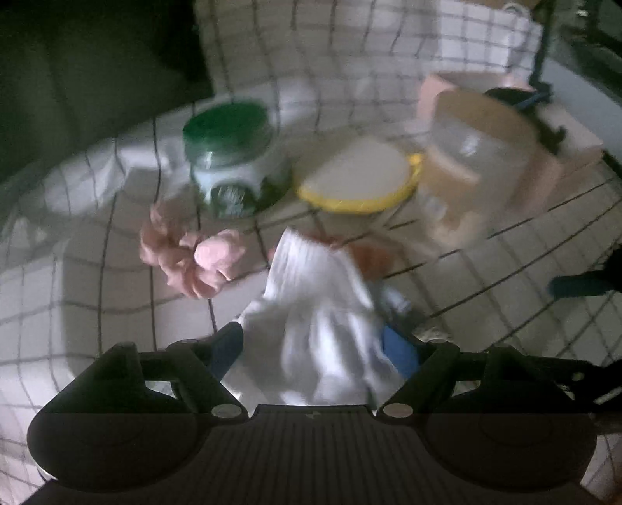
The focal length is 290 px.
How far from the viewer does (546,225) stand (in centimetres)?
20.7

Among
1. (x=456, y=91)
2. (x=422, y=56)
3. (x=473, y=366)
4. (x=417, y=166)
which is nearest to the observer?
(x=473, y=366)

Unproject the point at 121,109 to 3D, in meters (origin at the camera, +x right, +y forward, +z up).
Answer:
(-0.157, 0.173, 0.118)

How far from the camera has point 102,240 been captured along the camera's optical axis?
0.196 meters

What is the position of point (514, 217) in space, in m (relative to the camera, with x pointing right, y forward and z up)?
(0.179, 0.215, 0.035)

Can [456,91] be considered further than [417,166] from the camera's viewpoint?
No

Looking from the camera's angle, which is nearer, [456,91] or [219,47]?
[456,91]

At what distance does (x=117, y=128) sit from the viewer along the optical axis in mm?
183

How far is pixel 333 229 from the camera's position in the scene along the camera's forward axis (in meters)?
0.216

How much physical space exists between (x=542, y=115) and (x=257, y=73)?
1.040 feet

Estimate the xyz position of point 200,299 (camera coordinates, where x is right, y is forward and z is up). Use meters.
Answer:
(-0.079, 0.188, -0.030)

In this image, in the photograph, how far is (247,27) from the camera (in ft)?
0.816

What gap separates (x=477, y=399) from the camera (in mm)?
59

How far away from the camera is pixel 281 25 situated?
259mm

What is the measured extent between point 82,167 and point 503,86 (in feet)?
1.959

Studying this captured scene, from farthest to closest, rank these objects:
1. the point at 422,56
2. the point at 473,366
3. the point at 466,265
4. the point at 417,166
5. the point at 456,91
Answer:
the point at 422,56 > the point at 417,166 > the point at 466,265 > the point at 456,91 > the point at 473,366

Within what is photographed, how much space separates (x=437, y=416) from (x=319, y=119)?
0.307 metres

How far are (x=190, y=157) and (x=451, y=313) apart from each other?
202 mm

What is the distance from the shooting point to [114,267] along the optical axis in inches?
7.73

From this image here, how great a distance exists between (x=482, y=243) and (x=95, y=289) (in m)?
0.304

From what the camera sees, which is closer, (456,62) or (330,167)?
(330,167)

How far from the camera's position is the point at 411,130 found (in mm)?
299

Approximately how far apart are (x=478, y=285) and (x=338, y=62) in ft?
0.971
